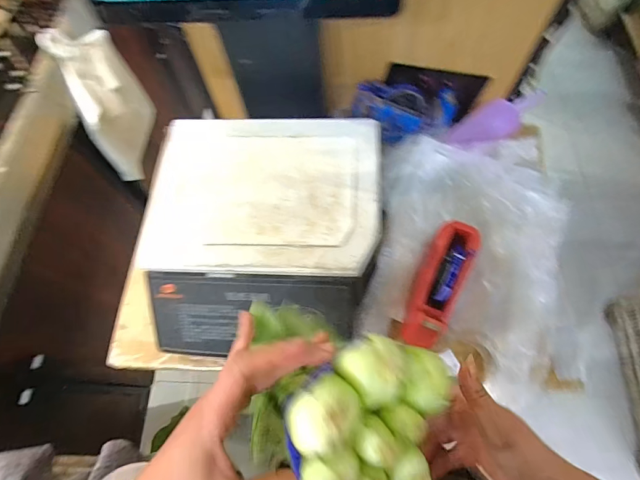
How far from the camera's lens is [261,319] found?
33.2 centimetres

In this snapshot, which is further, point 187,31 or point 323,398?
point 187,31

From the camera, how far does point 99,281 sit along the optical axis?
38.94 inches

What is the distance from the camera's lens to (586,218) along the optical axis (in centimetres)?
162.8

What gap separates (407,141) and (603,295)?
118.0 centimetres

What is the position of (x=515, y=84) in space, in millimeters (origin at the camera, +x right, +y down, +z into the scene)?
(374, -299, 687)

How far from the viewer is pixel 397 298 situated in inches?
24.99

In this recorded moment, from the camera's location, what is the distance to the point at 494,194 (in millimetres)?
710

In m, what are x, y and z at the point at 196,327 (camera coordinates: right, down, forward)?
(-0.200, 0.143, 0.580)

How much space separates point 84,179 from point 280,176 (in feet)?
2.197

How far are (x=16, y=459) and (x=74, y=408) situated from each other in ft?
1.480

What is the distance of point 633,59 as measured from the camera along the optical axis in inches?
70.89

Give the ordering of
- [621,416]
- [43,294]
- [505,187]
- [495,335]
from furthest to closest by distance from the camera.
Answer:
1. [621,416]
2. [43,294]
3. [505,187]
4. [495,335]

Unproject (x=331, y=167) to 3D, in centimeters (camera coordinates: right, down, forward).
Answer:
(1.9, -11.6, 57.0)

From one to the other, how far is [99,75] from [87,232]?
42.7cm

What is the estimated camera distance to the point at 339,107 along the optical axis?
28.72 inches

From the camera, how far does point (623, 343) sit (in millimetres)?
1275

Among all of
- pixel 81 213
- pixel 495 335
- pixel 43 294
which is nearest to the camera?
pixel 495 335

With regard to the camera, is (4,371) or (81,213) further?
(81,213)

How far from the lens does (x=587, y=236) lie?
5.329 feet

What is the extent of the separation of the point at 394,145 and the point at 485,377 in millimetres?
445

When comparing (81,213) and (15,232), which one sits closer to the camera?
(15,232)

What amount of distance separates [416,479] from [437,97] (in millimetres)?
667
